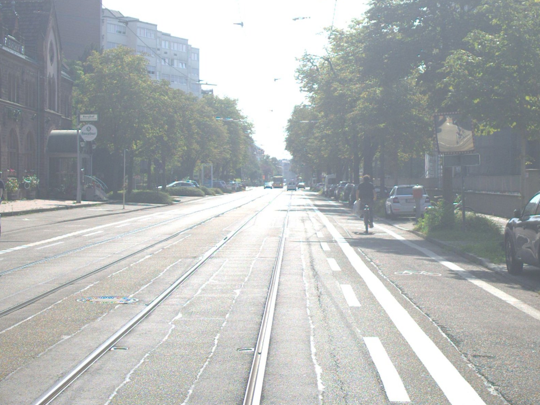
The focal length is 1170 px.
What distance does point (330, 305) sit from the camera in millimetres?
14462

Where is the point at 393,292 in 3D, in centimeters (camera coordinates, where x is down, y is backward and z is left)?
(124, -1639, -172)

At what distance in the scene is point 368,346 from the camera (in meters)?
10.7

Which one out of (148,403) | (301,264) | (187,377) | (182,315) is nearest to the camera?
(148,403)

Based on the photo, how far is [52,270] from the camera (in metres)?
19.5

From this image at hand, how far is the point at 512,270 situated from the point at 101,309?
31.5 ft

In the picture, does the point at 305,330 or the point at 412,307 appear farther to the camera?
the point at 412,307

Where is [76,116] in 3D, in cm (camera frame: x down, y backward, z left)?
(-569, -7873, 1295)

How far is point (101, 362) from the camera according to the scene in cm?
1004

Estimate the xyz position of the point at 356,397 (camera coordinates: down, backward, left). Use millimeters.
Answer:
(1360, -8235, -606)

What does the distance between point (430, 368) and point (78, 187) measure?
62.6 meters

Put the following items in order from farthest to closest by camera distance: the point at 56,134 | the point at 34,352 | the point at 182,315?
the point at 56,134
the point at 182,315
the point at 34,352

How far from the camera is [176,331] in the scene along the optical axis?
11902 millimetres

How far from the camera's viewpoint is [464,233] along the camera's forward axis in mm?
31539

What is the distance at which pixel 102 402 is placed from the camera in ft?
26.5

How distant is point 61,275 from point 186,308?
5259mm

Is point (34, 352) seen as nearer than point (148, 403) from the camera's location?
No

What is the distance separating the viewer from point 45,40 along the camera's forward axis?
7040 centimetres

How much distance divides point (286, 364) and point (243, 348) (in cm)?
108

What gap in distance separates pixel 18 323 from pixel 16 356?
243 cm

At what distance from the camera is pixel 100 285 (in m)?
16.8

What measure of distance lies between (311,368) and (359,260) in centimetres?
1308

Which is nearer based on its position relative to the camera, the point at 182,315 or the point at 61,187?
the point at 182,315
